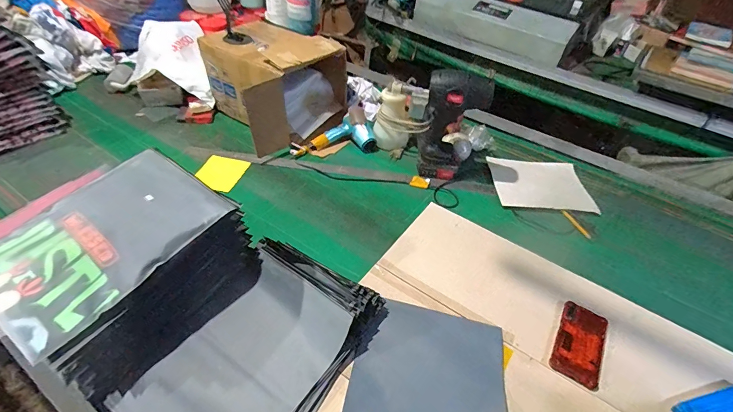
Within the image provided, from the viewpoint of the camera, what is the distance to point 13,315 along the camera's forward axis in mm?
514

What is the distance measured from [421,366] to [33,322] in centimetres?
58.2

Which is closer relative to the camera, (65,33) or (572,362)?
(572,362)

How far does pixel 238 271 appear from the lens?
74.2cm

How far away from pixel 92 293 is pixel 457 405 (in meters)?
0.58

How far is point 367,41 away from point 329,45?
1261 millimetres

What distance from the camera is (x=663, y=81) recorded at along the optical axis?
4.871 feet

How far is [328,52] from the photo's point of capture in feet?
3.67

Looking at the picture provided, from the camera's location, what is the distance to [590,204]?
3.325ft

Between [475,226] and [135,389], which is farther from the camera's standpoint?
[475,226]

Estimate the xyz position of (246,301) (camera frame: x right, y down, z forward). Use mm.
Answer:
(-225, 179, 700)

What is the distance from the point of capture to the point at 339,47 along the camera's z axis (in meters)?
1.13

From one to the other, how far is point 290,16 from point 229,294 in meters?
1.01

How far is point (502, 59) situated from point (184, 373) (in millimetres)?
1931

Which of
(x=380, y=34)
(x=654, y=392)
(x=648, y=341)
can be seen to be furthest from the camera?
(x=380, y=34)

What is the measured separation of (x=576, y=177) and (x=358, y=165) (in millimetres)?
640

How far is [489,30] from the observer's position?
6.147ft

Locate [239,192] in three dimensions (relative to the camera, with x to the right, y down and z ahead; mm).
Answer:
(-315, -32, 924)

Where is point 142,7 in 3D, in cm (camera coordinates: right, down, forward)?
(-86.8, -77.1, 145.1)

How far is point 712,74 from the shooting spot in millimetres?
1388

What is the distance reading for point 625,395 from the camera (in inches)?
25.19

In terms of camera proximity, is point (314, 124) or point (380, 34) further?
point (380, 34)

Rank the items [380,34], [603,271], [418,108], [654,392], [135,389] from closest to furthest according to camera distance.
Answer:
[135,389] → [654,392] → [603,271] → [418,108] → [380,34]
